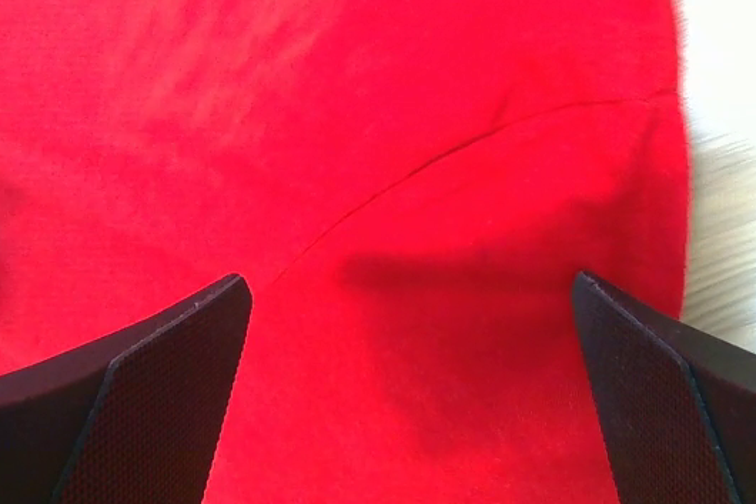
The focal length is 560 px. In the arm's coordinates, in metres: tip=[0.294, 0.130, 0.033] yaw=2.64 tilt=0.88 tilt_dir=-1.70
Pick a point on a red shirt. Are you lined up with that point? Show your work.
Red shirt: pixel (398, 82)
Going straight down, the gripper lands at: (435, 276)
Error right in the image ≈ -0.011 m
Error up in the image ≈ 0.058 m
Image right, in the arm's axes = (cos(yaw), sin(yaw)) = (cos(2.64), sin(2.64)) = (-0.877, 0.481)
Image up, in the arm's axes = (-sin(yaw), cos(yaw)) = (-0.481, -0.877)
Move = error right × image right + error up × image up = -0.011 × (-0.877, 0.481) + 0.058 × (-0.481, -0.877) = (-0.018, -0.056) m
New position = tip + move = (0.294, 0.130) + (-0.018, -0.056) = (0.276, 0.074) m
Distance to move = √((-0.018)² + (-0.056)²) = 0.059 m
Lined up (within 0.02 m)? 0.059 ≥ 0.02, so no
